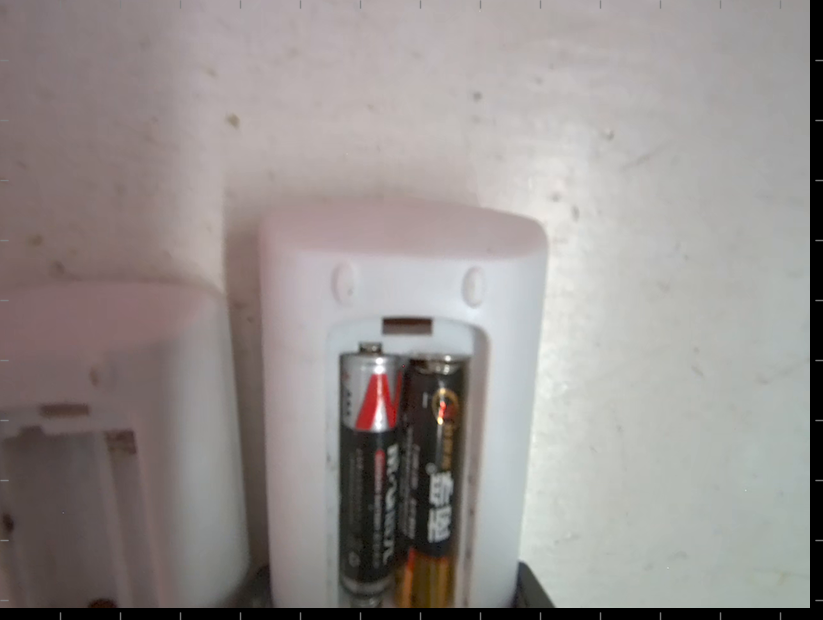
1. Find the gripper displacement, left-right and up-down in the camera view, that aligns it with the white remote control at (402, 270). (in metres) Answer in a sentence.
Lining the jaws up with the white remote control at (402, 270) requires a translation of 0.003 metres right and 0.068 metres up.
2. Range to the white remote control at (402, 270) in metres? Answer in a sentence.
In camera coordinates, the white remote control at (402, 270) has a depth of 0.067 metres.
